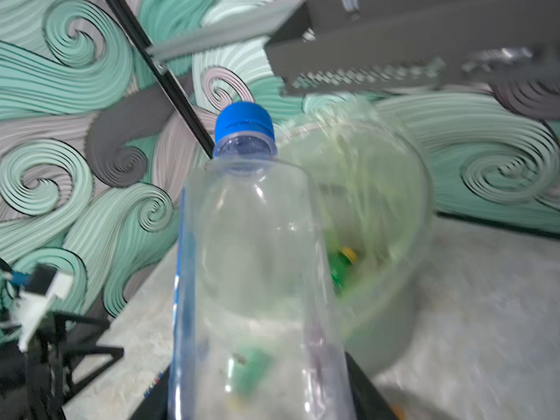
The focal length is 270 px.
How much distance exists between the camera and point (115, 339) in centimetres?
64.3

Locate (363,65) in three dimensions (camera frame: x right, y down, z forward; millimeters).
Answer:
(79, -130, 268)

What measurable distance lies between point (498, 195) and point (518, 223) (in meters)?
0.058

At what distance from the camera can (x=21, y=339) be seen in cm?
30.0

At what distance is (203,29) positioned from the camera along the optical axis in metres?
0.533

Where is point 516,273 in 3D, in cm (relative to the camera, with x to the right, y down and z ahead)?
(35.6, 9.1, 43.8)

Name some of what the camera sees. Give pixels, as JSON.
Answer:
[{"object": "clear plastic bottle", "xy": [256, 268]}]

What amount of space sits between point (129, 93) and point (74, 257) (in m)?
0.408

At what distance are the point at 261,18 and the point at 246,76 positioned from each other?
0.490ft

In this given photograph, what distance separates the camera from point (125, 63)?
0.641m

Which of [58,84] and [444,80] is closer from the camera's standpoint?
[444,80]

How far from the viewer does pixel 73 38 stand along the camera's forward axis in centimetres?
55.4

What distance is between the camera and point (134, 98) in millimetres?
672

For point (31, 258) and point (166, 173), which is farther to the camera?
point (166, 173)

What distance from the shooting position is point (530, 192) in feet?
1.485

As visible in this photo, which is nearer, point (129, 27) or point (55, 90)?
point (55, 90)

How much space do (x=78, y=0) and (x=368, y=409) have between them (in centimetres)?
80.6

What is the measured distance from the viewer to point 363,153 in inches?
13.63
